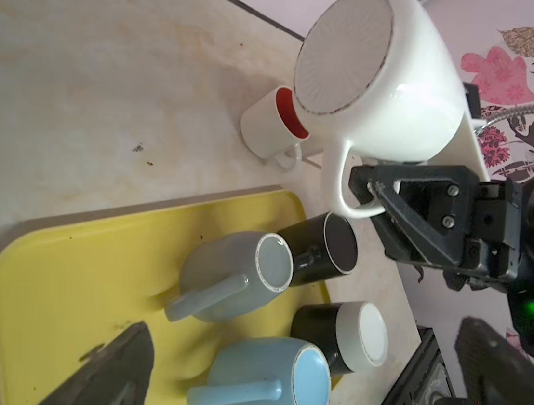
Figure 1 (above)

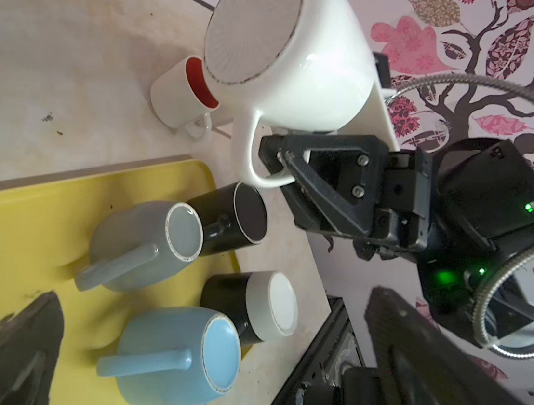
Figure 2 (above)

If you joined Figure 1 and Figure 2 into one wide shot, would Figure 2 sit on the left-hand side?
no
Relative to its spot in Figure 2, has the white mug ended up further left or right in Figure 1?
right
